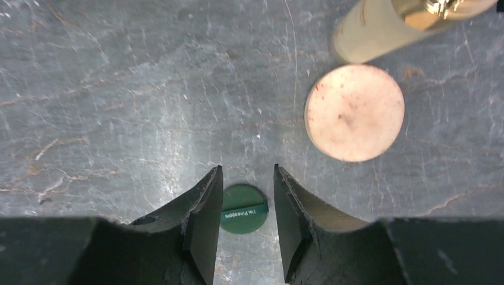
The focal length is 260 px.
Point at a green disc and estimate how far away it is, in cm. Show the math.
Pixel: (243, 209)
Edge pixels: (243, 234), (247, 183)
Size in pixels = √((247 - 243)² + (234 - 183)²) = 51 px
Real size ≈ 5.2 cm
Depth = focal length × real size / size in pixels = 260 × 5.2 / 51 = 26.5 cm
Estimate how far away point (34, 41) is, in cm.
24.6
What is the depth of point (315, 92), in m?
0.230
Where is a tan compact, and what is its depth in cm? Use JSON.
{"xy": [354, 113], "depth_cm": 23.1}
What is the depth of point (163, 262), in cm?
5.4
